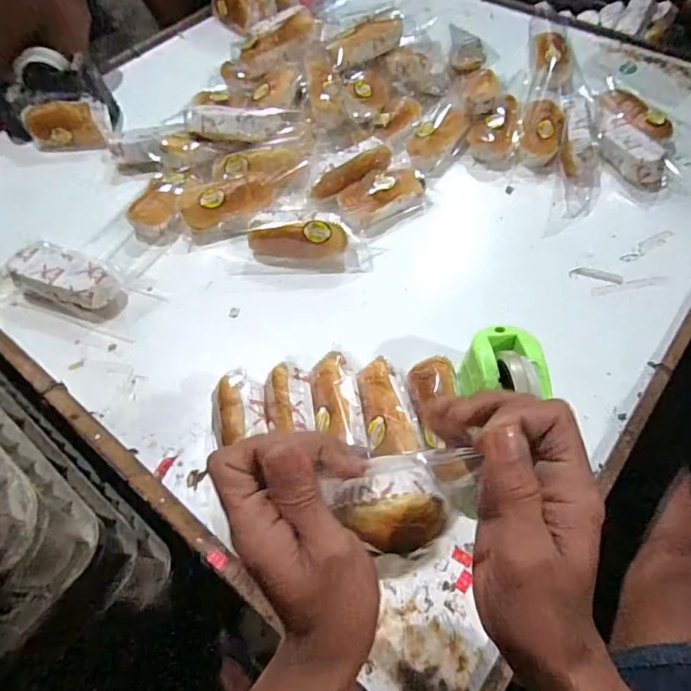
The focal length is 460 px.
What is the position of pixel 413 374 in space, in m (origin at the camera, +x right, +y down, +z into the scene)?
(0.076, 0.034, 0.514)

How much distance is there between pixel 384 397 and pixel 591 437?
0.793ft

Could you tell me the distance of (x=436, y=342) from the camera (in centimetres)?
59.7

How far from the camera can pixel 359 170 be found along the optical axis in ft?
2.355

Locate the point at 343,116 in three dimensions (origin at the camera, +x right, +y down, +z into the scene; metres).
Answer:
(-0.001, -0.379, 0.780)

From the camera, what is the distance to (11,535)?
0.342 m

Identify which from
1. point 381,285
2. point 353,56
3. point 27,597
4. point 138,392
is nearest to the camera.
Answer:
point 27,597

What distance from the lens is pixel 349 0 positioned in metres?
1.138

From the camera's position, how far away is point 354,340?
0.607 m

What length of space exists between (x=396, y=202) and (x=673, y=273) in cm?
40.3

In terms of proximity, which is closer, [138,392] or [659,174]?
[138,392]

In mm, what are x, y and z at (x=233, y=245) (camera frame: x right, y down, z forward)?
(-168, -150, 709)

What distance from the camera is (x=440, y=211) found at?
72.5cm

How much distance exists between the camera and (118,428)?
1.778 feet

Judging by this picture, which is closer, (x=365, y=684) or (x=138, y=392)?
(x=365, y=684)

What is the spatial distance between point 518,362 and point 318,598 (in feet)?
0.978

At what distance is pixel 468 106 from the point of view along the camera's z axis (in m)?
0.770

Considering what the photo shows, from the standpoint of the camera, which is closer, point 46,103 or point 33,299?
point 33,299

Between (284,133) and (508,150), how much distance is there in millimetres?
374

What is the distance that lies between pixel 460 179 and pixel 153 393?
571mm

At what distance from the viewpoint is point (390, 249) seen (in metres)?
0.690

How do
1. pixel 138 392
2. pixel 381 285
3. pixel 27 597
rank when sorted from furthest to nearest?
pixel 381 285 → pixel 138 392 → pixel 27 597

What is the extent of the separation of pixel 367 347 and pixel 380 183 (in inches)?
10.66
